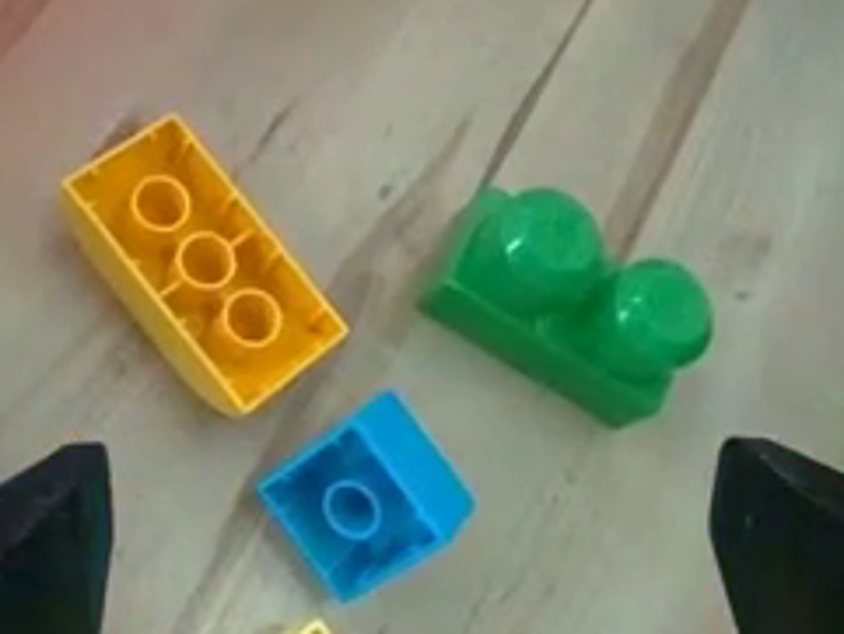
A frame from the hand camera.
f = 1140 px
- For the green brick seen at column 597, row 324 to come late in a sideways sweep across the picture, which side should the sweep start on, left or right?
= left
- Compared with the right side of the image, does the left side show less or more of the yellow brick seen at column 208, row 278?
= more
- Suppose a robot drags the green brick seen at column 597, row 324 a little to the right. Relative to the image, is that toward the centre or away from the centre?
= away from the centre
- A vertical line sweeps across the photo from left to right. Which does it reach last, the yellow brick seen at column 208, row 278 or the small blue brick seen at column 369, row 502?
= the small blue brick
